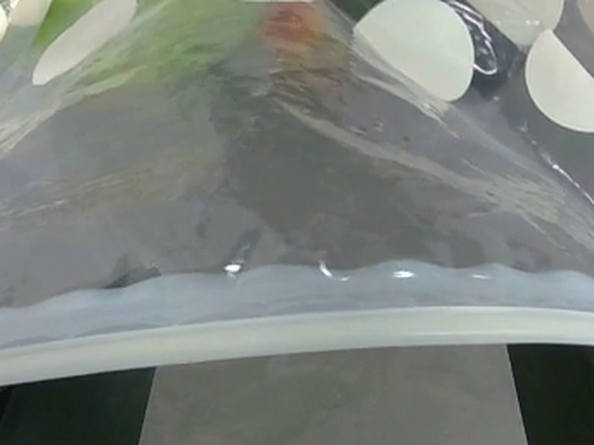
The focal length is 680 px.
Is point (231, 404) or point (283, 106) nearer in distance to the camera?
point (283, 106)

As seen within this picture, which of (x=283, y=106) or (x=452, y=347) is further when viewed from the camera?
(x=452, y=347)

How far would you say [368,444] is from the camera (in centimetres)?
20.2

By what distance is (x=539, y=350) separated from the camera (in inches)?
4.75

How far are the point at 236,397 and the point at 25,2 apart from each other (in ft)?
0.417

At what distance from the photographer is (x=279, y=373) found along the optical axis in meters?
0.209

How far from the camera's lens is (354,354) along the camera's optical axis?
8.34 inches

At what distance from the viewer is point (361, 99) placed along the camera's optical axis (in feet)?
0.587

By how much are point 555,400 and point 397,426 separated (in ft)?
0.322

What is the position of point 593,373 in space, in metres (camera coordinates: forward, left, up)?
(0.095, -0.042, -0.022)

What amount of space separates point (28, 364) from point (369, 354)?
13.4 centimetres

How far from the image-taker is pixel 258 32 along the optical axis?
18.8 centimetres

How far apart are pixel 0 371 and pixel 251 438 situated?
12.0cm

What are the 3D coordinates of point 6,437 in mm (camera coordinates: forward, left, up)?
(83, 35, -26)

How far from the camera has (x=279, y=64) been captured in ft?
0.603

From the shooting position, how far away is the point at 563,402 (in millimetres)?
108

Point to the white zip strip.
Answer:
(283, 335)
